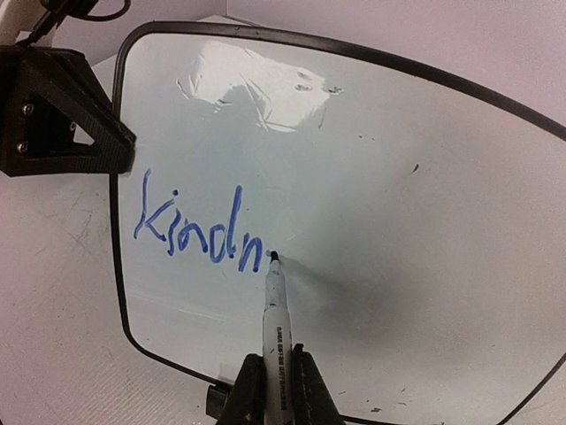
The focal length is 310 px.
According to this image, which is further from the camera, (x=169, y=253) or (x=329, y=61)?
(x=169, y=253)

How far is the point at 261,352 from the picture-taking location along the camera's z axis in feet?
0.538

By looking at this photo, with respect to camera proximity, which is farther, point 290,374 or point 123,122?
point 123,122

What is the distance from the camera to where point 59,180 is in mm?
313

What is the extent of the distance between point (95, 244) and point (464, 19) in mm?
590

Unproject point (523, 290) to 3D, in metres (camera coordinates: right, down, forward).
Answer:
(0.125, 0.038, 0.116)

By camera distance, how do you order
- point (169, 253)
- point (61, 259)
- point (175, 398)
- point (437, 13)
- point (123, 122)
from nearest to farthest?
1. point (123, 122)
2. point (169, 253)
3. point (175, 398)
4. point (61, 259)
5. point (437, 13)

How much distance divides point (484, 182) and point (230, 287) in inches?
5.00

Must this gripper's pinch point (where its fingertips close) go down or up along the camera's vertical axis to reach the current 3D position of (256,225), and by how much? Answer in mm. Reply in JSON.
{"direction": "up", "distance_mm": 47}

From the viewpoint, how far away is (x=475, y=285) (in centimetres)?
12.1

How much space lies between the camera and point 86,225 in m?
0.279

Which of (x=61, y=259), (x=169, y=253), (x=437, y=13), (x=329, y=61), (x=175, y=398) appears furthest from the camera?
(x=437, y=13)

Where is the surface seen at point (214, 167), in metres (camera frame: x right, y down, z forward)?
(-0.026, -0.020, 0.126)

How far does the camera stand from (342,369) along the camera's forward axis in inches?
6.18

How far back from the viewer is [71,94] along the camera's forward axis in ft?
0.373

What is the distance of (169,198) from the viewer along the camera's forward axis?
0.137 meters

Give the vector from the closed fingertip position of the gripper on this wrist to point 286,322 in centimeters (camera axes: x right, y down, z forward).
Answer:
(0.1, -1.4, 0.6)

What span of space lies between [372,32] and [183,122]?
0.518 metres

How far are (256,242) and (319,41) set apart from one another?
0.088 metres

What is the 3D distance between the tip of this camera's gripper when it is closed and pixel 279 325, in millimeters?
15

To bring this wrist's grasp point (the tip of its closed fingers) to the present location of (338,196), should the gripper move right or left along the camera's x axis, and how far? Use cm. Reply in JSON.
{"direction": "right", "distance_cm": 2.3}

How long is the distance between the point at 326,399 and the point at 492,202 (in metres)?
0.102

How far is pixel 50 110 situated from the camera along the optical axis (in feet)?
0.407

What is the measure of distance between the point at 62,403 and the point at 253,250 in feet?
0.738

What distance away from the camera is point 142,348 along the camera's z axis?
19.0 cm

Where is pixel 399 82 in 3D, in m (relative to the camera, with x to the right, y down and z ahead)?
(0.045, -0.048, 0.098)

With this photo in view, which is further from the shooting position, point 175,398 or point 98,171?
point 175,398
